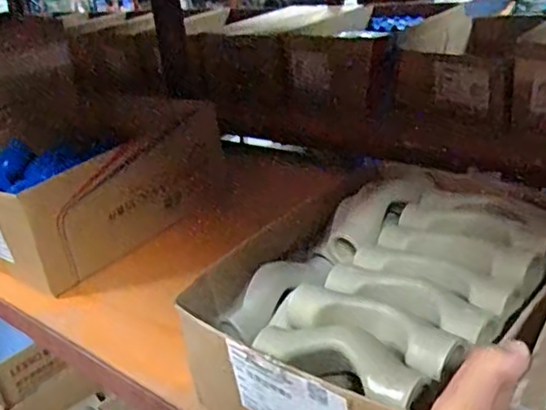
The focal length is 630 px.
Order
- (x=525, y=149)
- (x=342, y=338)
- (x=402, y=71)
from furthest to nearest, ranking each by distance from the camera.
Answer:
(x=402, y=71) > (x=525, y=149) > (x=342, y=338)

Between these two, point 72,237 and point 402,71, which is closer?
point 72,237

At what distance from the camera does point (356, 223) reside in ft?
1.70

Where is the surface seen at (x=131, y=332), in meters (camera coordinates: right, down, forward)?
(-0.171, 0.154, 0.750)

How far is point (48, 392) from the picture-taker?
946mm

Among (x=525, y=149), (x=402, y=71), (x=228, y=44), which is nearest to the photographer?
(x=525, y=149)

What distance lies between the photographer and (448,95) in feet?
3.29

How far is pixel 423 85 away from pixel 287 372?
0.75 m

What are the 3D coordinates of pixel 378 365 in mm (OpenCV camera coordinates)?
(61, 93, 365)

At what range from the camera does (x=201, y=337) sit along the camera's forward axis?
1.501 ft

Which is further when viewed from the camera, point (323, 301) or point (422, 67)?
point (422, 67)

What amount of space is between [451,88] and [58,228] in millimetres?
642

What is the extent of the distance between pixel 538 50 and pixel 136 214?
0.60 m

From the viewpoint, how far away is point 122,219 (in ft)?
2.34

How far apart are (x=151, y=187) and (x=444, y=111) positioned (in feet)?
1.70

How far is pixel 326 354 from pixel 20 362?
677 millimetres

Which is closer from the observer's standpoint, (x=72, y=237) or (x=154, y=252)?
(x=72, y=237)

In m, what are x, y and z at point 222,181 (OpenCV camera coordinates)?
(-0.066, -0.031, 0.815)

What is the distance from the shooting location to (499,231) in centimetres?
47.2

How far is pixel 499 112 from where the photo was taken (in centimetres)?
95.7

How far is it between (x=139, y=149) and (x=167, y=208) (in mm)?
81

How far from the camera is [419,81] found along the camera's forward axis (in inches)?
40.27

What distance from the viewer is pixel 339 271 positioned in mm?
445
